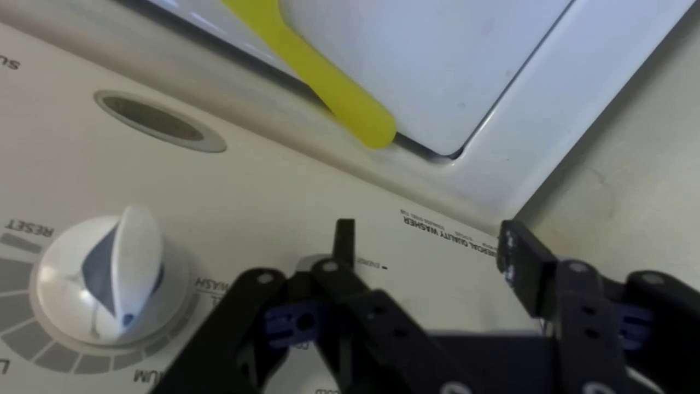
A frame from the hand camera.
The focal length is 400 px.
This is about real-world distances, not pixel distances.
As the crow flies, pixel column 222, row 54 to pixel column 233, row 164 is 6.1 centimetres.
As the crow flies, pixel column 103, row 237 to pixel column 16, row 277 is 2.2 centimetres.
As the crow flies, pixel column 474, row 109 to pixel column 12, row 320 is 23.9 centimetres.
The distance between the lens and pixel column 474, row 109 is 25.3 centimetres.
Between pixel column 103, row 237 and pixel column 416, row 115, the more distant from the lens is pixel column 416, row 115.
